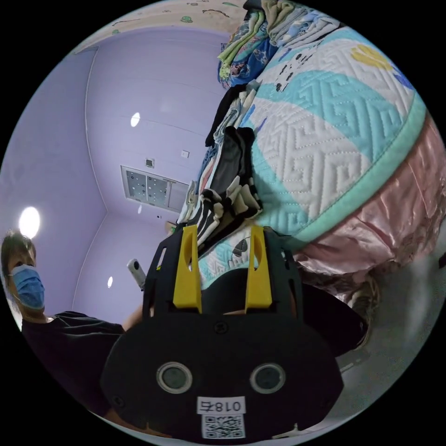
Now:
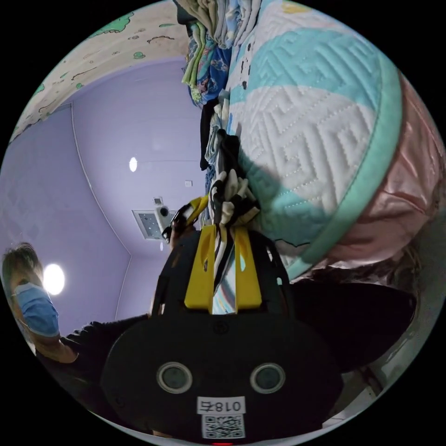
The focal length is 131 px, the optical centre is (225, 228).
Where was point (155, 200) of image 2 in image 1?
[147, 161]
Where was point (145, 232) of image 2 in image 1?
[128, 190]
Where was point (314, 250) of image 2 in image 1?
[293, 242]
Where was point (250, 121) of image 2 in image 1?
[274, 126]
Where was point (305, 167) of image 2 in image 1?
[305, 180]
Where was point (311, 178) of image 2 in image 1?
[306, 189]
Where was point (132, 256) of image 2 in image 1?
[108, 213]
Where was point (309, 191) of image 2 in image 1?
[302, 198]
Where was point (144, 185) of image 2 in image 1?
[140, 143]
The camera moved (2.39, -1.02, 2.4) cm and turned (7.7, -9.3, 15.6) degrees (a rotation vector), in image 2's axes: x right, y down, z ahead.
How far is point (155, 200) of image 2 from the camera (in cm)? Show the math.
Same point in image 1: (147, 161)
Lens distortion: too large to triangulate
Depth by eye ≈ 211.9 cm
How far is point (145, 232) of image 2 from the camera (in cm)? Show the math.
Same point in image 1: (128, 190)
Lens distortion: too large to triangulate
Depth by eye ≈ 273.0 cm
